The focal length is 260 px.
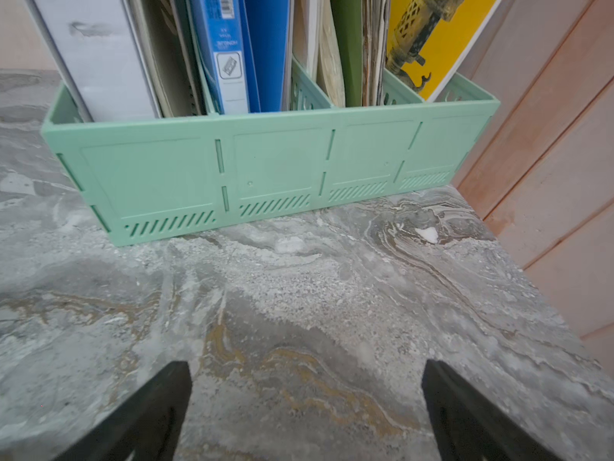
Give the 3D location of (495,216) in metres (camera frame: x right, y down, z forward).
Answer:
(0.231, -0.016, 0.315)

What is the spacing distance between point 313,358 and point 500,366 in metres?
0.129

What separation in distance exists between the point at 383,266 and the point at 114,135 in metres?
0.197

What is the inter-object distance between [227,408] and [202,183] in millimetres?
130

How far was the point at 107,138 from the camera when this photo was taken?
0.139 m

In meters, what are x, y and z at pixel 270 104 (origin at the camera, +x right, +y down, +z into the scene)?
(-0.030, -0.094, 0.205)

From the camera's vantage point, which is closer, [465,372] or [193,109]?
[465,372]

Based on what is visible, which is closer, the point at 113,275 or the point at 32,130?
the point at 113,275

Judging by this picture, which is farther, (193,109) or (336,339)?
(193,109)

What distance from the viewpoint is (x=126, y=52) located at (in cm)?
15.5

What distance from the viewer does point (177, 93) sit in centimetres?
19.9

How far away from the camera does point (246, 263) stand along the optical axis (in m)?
0.198

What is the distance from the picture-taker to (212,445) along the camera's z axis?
13.3 cm

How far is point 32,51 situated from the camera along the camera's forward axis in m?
0.319

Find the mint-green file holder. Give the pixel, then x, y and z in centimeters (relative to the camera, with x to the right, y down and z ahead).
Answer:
(274,168), at (-2.4, -4.3, 18.9)

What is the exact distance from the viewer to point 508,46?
0.285 m

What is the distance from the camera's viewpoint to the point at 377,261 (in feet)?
0.704

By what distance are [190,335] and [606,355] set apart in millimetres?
346
